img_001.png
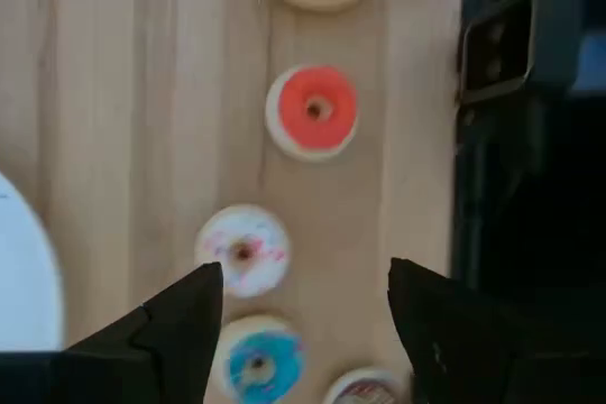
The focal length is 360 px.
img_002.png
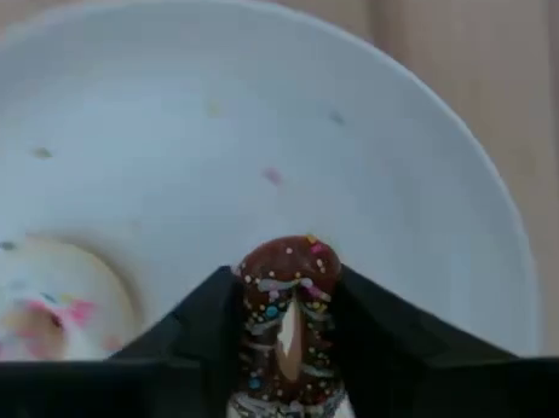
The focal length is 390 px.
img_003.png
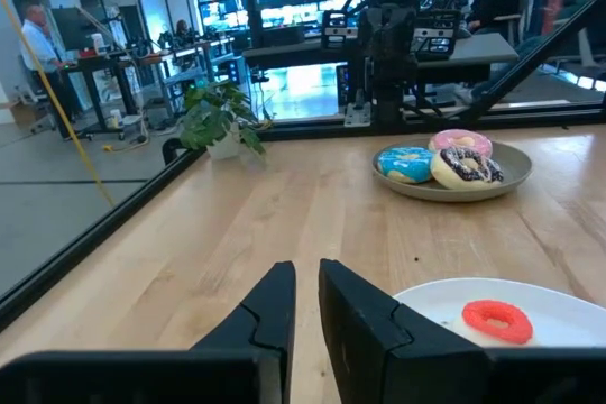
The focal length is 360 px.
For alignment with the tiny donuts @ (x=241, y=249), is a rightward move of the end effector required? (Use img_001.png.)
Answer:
no
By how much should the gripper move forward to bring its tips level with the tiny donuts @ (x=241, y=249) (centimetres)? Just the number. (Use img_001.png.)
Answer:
8.3
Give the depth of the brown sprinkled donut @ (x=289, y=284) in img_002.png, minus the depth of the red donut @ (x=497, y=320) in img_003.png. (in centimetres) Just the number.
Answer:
-16.1
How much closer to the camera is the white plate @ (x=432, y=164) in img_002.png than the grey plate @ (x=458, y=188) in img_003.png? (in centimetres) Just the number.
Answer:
31.2
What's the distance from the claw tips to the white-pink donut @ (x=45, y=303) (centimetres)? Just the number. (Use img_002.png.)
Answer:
7.0
